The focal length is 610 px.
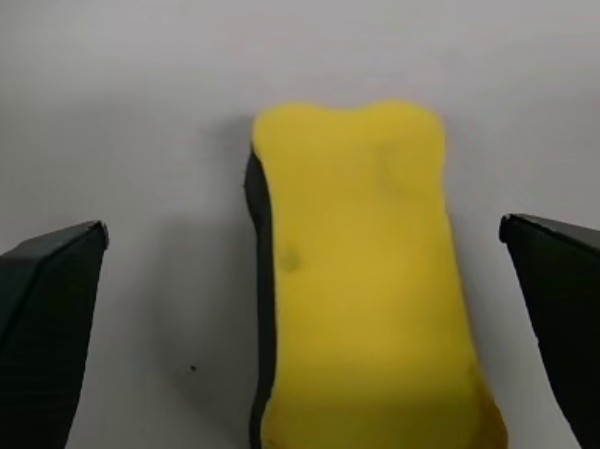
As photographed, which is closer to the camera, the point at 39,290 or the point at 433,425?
the point at 39,290

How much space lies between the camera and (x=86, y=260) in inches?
3.55

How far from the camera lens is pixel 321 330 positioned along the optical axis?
10.3cm

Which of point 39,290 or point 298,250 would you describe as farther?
point 298,250

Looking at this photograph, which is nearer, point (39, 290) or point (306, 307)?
point (39, 290)

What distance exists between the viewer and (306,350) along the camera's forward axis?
0.332 ft

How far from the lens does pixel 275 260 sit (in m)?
0.108

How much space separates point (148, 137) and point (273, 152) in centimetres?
3.3

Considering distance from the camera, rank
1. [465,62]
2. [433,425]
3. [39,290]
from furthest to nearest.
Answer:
[465,62]
[433,425]
[39,290]

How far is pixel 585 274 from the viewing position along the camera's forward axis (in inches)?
3.33

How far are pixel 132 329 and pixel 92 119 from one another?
1.91 inches

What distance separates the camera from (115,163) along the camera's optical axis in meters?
0.129

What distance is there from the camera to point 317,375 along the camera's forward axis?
3.93 inches

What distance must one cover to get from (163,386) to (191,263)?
0.025 m

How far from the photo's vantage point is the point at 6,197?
0.402ft

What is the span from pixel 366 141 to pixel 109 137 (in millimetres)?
56

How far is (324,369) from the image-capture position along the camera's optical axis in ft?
0.330

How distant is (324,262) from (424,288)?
18 mm

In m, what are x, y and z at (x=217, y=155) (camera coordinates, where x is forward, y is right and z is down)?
(0.134, -0.018, -0.015)

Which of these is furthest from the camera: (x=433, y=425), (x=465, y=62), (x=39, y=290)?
(x=465, y=62)

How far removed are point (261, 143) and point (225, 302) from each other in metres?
0.032

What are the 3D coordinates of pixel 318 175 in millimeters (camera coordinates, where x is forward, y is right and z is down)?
(116, 3, -9)

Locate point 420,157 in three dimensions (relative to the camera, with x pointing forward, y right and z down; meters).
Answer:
(0.121, 0.023, -0.013)
